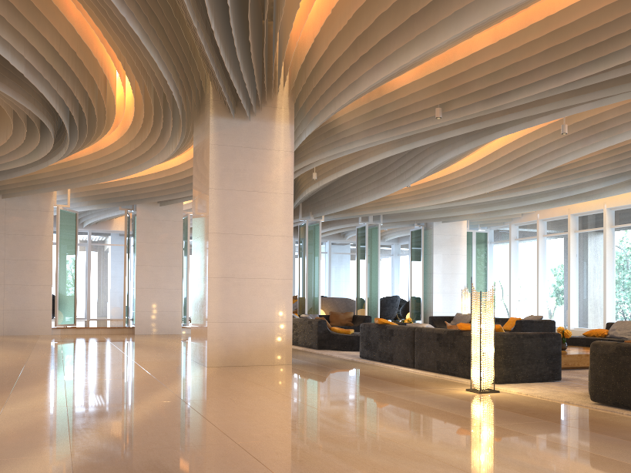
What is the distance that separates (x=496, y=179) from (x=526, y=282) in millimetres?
7405

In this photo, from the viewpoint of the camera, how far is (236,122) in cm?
992

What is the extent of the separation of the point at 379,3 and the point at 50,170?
1109cm

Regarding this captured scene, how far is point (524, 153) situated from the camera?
13.0 m

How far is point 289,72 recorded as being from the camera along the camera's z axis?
33.4ft

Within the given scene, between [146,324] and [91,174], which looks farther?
[146,324]

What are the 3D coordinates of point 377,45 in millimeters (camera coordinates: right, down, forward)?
(697, -2121, 7772)

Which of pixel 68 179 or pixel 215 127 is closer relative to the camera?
pixel 215 127

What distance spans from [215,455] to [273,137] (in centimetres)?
669

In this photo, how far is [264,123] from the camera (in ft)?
33.0

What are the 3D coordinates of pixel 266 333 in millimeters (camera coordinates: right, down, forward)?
(-710, 1405, 9788)

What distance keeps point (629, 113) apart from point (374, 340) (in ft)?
16.8

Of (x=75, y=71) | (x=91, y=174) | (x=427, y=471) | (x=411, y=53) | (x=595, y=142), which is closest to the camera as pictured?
(x=427, y=471)

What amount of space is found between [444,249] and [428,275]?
990 mm

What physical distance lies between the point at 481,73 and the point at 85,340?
35.7 ft

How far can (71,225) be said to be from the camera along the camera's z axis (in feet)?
62.3

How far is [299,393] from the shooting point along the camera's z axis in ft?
22.2

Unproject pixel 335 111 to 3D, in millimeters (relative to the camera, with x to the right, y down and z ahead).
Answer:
(284, -1746, 9732)

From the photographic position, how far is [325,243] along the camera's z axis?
28839 millimetres

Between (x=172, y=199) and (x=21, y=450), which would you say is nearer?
(x=21, y=450)

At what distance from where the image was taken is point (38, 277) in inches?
707

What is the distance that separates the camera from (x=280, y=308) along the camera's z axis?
390 inches

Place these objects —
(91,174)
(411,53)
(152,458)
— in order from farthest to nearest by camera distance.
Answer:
(91,174) > (411,53) > (152,458)
